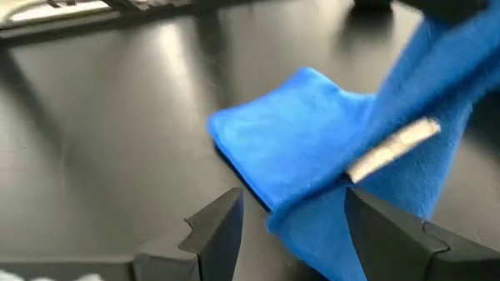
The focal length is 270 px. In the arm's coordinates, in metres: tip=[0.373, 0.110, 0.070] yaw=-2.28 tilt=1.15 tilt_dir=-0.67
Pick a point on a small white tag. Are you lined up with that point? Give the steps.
Small white tag: at (425, 127)
Going straight down, the gripper lands at: (295, 274)
Gap right in the picture ≈ 0.052 m
Gap up in the picture ≈ 0.015 m
Picture right, in the arm's axes = (cos(yaw), sin(yaw)) = (cos(-2.28), sin(-2.28)) = (-0.651, -0.759)
Picture up, in the arm's axes = (-sin(yaw), cos(yaw)) = (0.759, -0.651)
Move = gap right · picture right + gap up · picture up = 0.052 · (-0.651, -0.759) + 0.015 · (0.759, -0.651) = (-0.022, -0.049) m
Target = tip + move = (0.373, 0.110) + (-0.022, -0.049) = (0.351, 0.061) m
Distance to move = √((-0.022)² + (-0.049)²) = 0.054 m
Lined up (within 0.02 m)? 0.054 ≥ 0.02, so no
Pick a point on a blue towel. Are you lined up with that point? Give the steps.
Blue towel: at (292, 137)
Going straight down, the gripper lands at: (295, 274)
Gap right in the picture ≈ 0.005 m
Gap up in the picture ≈ 0.117 m
Picture right, in the arm's axes = (cos(yaw), sin(yaw)) = (cos(-2.28), sin(-2.28)) = (-0.651, -0.759)
Picture up, in the arm's axes = (-sin(yaw), cos(yaw)) = (0.759, -0.651)
Move = gap right · picture right + gap up · picture up = 0.005 · (-0.651, -0.759) + 0.117 · (0.759, -0.651) = (0.086, -0.080) m
Target = tip + move = (0.373, 0.110) + (0.086, -0.080) = (0.459, 0.030) m
Distance to move = √(0.086² + (-0.080)²) = 0.117 m
Lined up (within 0.02 m)? 0.117 ≥ 0.02, so no
